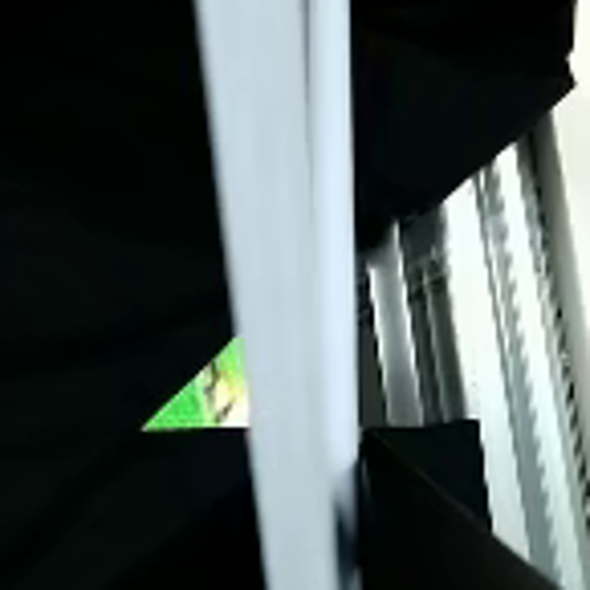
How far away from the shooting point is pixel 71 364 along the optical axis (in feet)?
0.84

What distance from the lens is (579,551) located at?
0.31 m

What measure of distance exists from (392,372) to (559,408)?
0.06 meters

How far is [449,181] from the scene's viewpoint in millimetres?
294

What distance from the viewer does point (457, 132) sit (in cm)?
29.2

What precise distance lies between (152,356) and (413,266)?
94 mm

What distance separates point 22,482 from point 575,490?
0.17m

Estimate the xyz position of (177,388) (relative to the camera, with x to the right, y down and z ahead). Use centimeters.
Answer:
(-3.2, 2.6, 26.7)

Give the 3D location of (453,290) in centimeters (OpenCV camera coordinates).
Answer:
(5.1, -0.1, 31.4)

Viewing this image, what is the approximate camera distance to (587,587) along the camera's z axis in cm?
30.7

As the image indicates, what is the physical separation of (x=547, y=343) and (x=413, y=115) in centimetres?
8.8

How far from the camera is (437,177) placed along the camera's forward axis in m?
0.29

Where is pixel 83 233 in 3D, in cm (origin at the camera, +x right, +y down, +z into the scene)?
(-5.6, -1.6, 25.9)

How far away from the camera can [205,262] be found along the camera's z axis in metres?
0.27

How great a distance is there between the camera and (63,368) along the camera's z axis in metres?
0.26

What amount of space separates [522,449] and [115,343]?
0.14m

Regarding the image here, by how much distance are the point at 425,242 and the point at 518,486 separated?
0.274 ft

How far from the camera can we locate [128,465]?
26.9cm
